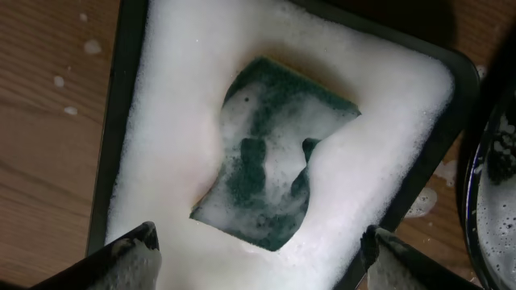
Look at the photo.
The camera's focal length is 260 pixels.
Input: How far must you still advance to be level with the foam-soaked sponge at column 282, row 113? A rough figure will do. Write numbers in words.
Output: Three inches.
